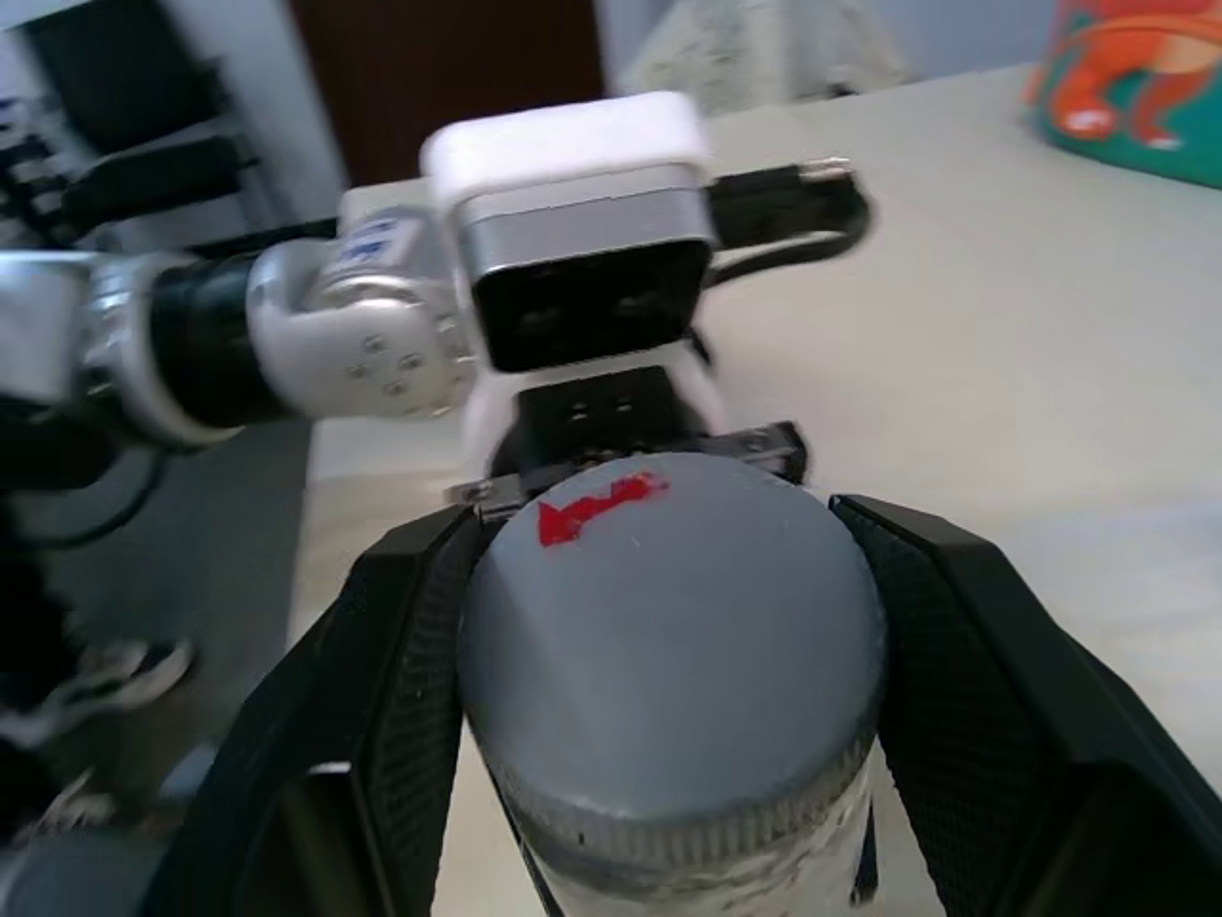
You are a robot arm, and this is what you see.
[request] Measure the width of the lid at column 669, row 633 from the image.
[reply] 4.6 centimeters
